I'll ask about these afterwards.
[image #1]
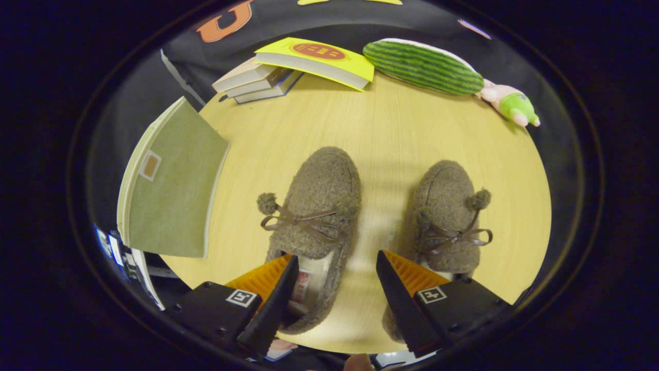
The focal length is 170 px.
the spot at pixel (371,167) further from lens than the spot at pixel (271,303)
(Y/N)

Y.

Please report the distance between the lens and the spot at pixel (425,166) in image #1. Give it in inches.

8.3

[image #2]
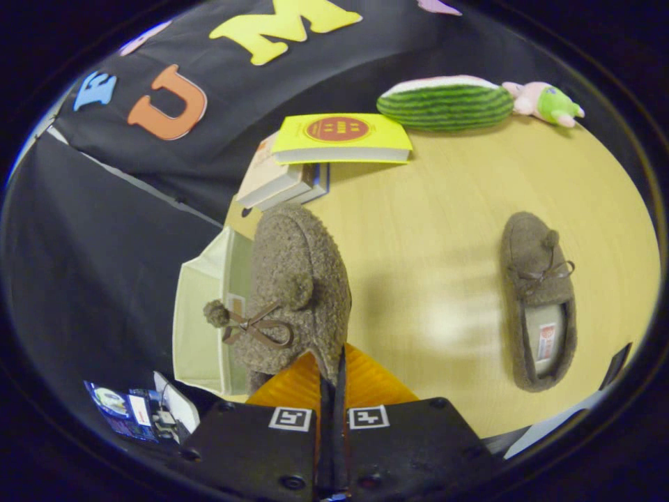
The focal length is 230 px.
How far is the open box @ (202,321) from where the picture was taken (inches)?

15.1

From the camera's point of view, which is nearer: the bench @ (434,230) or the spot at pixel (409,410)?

spot at pixel (409,410)

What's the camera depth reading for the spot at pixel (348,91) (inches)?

19.6

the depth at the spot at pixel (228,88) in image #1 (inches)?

11.0

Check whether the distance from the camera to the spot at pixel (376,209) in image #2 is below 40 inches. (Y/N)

Y.

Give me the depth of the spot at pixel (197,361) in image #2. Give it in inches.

12.8

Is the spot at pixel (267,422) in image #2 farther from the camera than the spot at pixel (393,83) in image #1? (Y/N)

N.

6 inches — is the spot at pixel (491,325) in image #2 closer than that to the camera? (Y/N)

N.

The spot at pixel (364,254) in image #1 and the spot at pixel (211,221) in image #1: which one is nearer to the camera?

spot at pixel (364,254) in image #1

